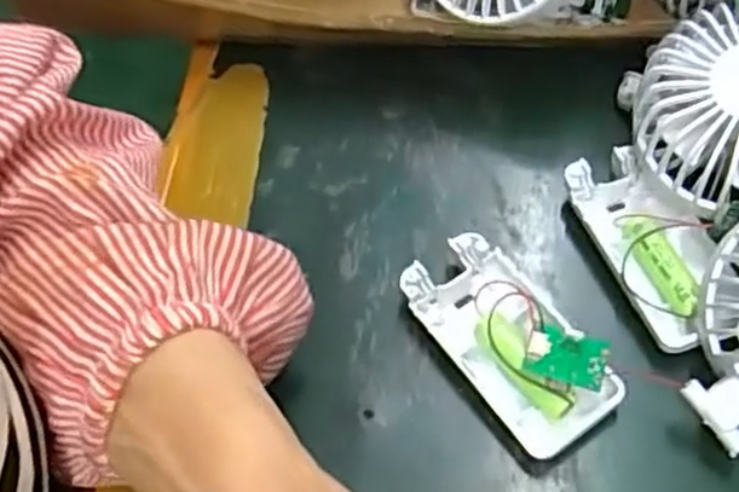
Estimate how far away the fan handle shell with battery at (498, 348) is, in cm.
32.4
